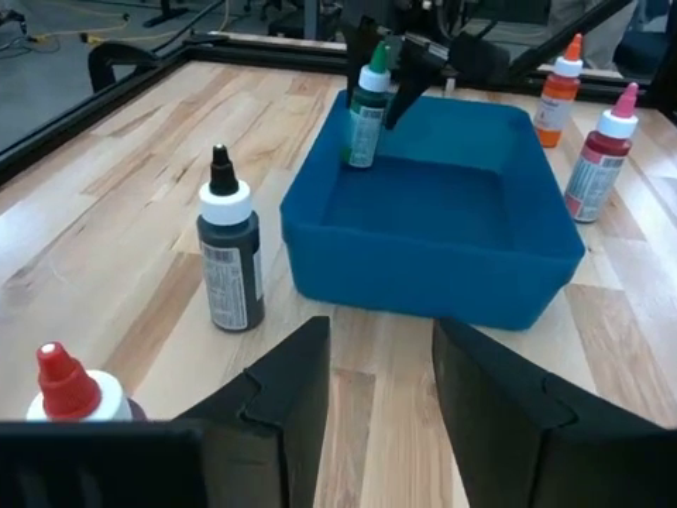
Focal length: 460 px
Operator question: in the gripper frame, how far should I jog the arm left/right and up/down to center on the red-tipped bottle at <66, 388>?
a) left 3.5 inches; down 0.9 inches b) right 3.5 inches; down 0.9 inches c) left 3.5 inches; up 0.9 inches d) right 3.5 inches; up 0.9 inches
a)
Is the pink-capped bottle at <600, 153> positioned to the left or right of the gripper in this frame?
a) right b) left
a)
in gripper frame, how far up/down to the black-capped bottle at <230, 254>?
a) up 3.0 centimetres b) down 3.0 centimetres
b)
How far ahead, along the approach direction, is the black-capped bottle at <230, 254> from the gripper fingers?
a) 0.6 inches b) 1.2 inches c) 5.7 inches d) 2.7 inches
c)
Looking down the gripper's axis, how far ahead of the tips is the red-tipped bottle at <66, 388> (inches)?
0.5 inches
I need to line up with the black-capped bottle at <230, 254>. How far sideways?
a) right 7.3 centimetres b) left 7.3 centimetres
b)
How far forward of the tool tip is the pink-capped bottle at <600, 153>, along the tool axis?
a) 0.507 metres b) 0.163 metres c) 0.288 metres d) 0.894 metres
c)
